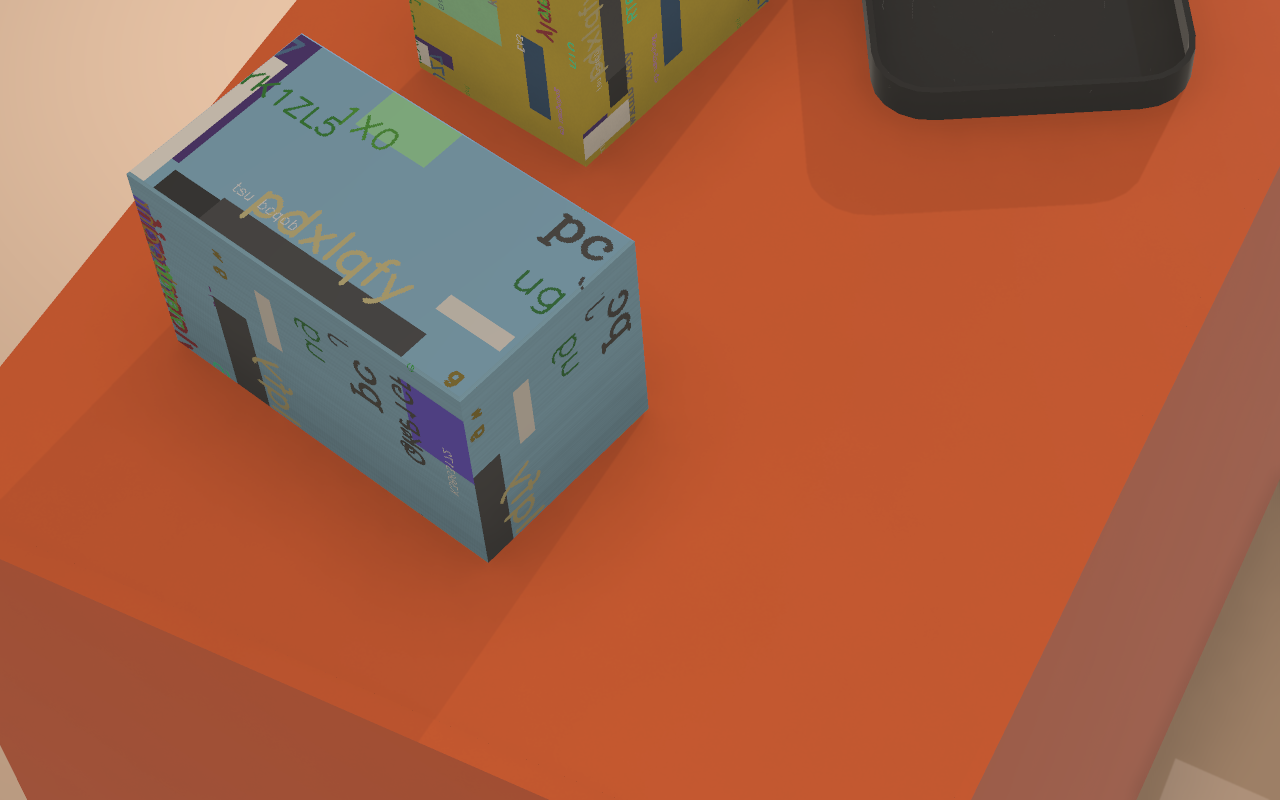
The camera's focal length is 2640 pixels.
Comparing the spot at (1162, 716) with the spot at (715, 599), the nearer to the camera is the spot at (715, 599).
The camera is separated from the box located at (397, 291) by 27 inches.
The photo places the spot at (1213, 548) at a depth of 40 inches.
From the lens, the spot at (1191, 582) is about 39 inches away.
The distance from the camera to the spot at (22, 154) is 53 inches.
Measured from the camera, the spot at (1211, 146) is 32 inches away.
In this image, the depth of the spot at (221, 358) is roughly 30 inches.
